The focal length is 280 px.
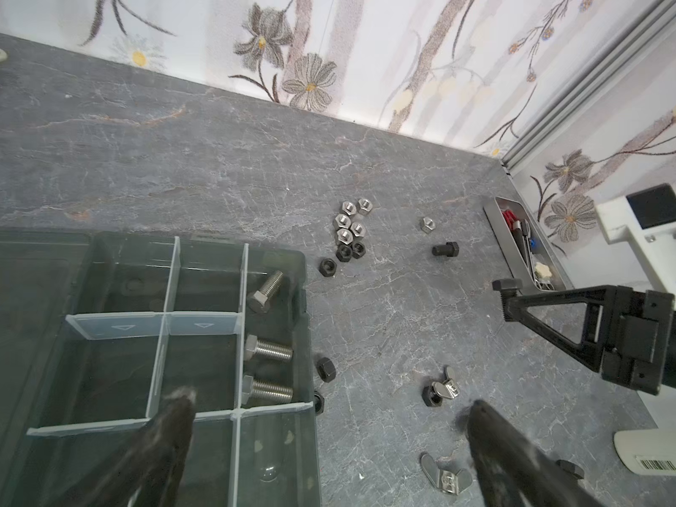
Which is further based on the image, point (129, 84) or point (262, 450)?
point (129, 84)

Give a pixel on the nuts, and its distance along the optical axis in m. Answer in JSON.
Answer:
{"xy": [345, 238], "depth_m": 0.415}

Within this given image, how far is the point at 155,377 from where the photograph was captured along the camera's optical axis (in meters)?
0.213

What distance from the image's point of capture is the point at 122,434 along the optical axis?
0.228 m

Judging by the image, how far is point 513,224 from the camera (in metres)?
0.590

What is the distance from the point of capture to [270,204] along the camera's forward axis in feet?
1.311

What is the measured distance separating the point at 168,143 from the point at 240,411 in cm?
34.5

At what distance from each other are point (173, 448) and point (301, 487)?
0.735 ft

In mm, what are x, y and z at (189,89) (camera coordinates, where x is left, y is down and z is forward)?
(241, -250, 451)

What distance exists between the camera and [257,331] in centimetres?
30.7

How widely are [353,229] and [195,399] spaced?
0.276 m

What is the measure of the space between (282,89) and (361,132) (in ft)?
0.561

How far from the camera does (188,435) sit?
0.306ft

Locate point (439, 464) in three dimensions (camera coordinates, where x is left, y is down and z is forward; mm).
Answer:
(-111, 216, 317)

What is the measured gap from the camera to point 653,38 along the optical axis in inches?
22.09

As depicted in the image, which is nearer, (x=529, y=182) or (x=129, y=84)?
(x=129, y=84)

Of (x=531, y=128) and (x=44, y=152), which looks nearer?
(x=44, y=152)

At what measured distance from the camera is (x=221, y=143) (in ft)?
1.376
